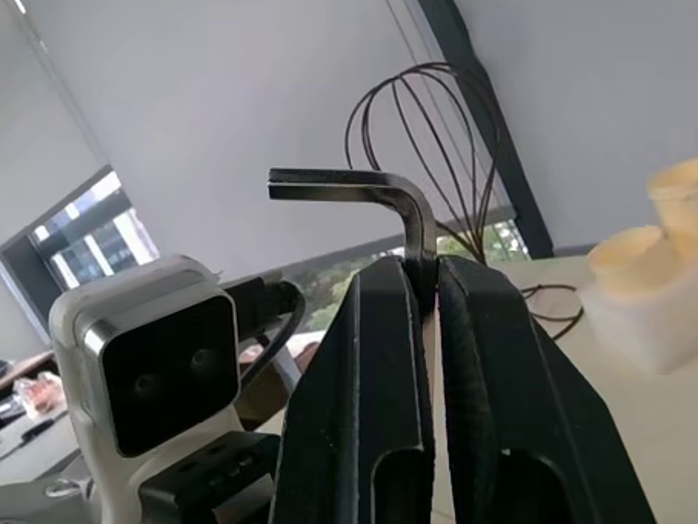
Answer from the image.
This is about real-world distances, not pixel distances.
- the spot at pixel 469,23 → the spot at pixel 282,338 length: 71.5 cm
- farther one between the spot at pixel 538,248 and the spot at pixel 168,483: the spot at pixel 538,248
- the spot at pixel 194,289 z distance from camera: 17.3 cm
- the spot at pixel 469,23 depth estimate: 80.4 cm
